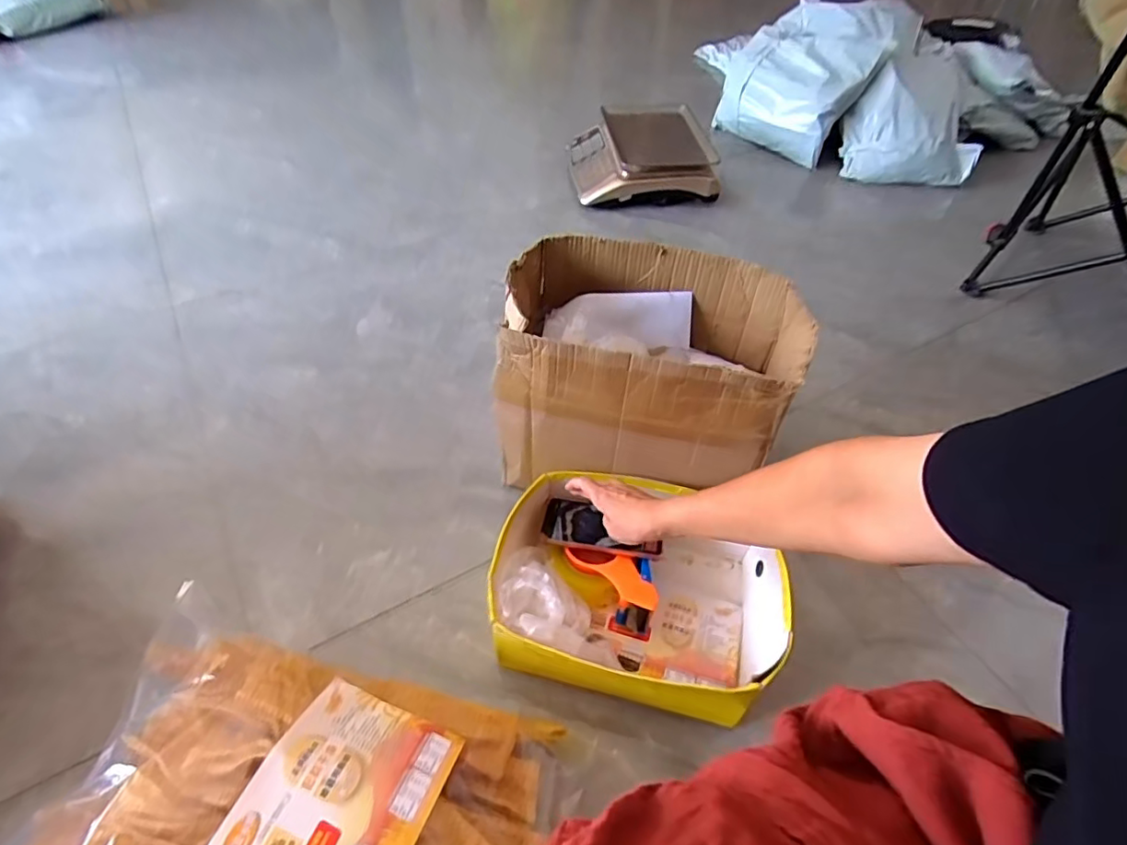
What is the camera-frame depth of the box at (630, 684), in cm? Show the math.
Opposite edges: (493, 551), (793, 631)
Physical span parallel to the image plane ≈ 39.1 cm
Span in the image = √((793 − 493)² + (631 − 551)²) = 310 px
Focal length ≈ 580 px
Distance = focal length × physical span ÷ span in the image = 580 × 39.1 ÷ 310 = 73.2 cm
